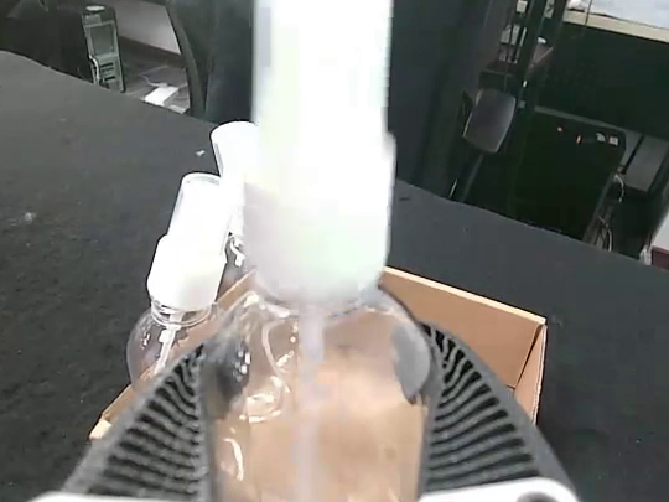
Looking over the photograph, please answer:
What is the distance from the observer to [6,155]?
0.53 m

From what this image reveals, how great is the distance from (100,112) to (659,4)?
1397 mm

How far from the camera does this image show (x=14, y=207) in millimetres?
463

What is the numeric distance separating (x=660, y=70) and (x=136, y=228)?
1418mm

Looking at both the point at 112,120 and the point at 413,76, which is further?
the point at 413,76

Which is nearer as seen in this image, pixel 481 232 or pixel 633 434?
pixel 633 434

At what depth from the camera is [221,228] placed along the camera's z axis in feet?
0.64

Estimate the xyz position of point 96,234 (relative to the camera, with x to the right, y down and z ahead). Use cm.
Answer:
(-18.2, -1.2, 43.7)

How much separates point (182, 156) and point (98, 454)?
488 mm

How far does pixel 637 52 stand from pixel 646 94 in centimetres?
11.9

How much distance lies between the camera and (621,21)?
126.8 cm

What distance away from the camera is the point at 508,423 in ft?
0.30

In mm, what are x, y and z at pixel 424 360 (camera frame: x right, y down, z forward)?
(17, 21, 109)

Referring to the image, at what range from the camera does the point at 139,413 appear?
0.10 metres

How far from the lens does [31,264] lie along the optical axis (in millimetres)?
398

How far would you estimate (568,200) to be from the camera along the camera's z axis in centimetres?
155.5
